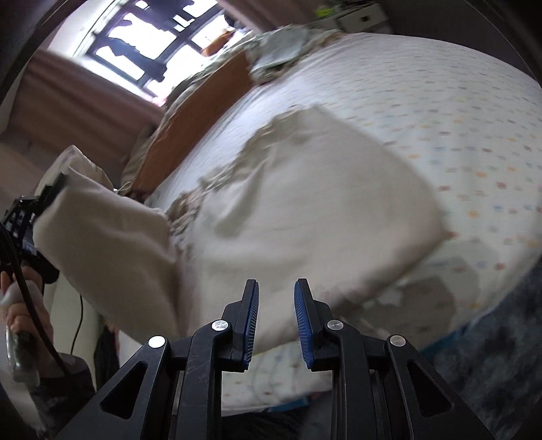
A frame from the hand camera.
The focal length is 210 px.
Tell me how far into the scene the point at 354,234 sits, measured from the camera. approx. 18.1cm
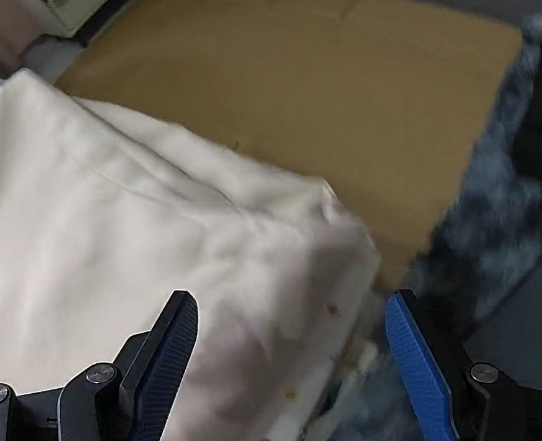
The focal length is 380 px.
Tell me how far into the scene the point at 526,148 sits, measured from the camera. approx. 53.2cm
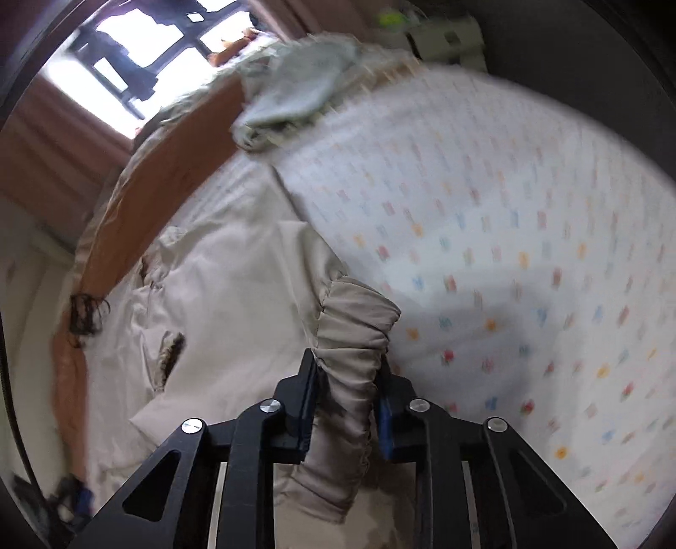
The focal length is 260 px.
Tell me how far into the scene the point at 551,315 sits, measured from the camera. approx. 11.3cm
